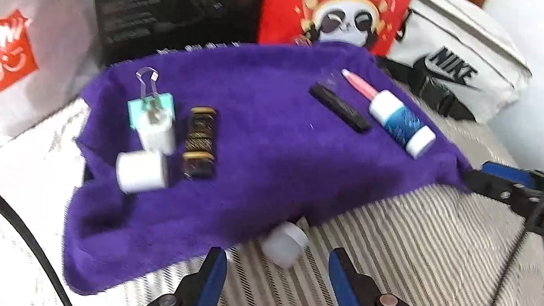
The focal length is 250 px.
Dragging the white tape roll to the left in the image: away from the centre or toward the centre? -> Away from the centre
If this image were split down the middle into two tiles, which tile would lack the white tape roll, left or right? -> Right
